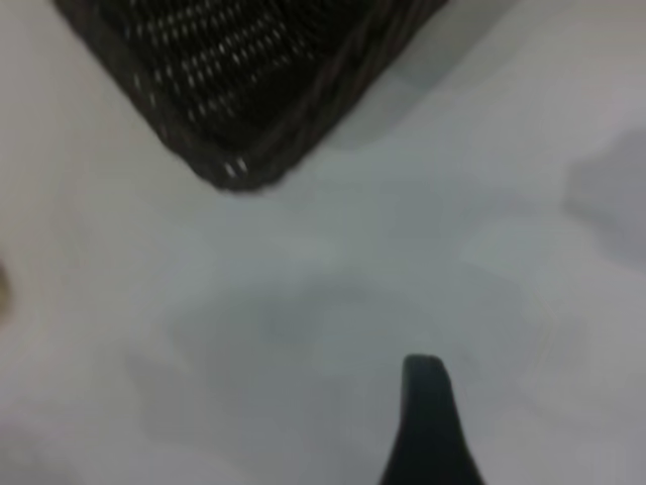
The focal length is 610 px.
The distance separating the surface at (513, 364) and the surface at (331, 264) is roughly 0.106 meters.
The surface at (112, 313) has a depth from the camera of 0.436 meters.
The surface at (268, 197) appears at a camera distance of 0.344 meters.
